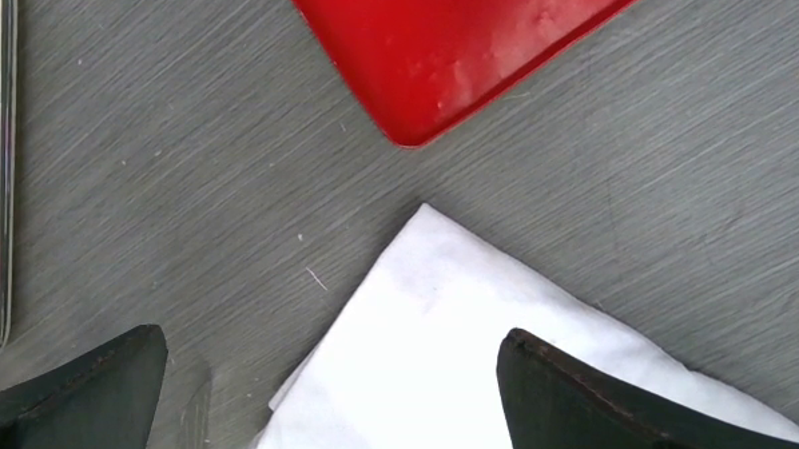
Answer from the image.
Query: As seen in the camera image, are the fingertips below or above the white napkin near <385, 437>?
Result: Above
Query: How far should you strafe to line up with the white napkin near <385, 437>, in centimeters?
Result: Right by 2.9 cm
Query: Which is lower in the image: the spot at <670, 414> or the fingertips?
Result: The spot at <670, 414>
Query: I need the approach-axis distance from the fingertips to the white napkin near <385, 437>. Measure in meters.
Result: 0.050 m
